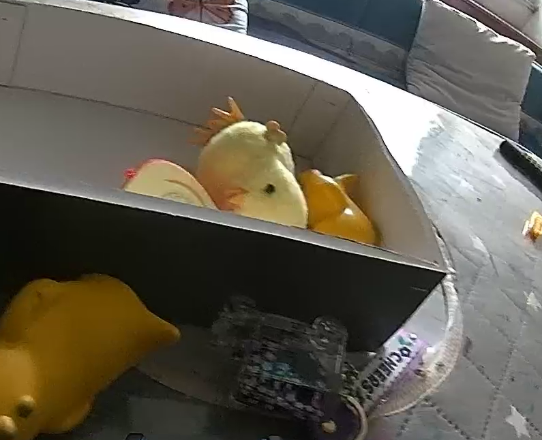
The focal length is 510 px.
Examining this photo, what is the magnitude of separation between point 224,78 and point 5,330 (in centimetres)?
25.4

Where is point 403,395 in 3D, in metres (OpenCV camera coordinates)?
(0.075, 0.093, 0.260)

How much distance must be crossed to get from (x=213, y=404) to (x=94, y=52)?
0.810ft

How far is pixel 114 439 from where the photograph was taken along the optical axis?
178 millimetres

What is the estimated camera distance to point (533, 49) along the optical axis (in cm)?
246.2

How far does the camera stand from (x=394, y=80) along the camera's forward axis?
78.54 inches

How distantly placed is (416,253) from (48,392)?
7.67 inches

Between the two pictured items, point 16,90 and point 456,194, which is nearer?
point 16,90

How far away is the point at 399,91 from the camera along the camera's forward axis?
2.245ft

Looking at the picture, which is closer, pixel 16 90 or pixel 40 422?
pixel 40 422

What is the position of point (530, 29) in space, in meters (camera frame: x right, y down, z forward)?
(1.616, -1.250, 2.710)

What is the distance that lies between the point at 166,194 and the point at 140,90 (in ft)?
0.46

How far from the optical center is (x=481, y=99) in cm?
200.4

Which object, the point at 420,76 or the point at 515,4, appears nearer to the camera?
the point at 420,76

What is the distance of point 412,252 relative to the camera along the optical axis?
0.874 ft

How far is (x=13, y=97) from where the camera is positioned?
31.5 cm

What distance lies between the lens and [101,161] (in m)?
0.30

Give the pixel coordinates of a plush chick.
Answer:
(257,180)
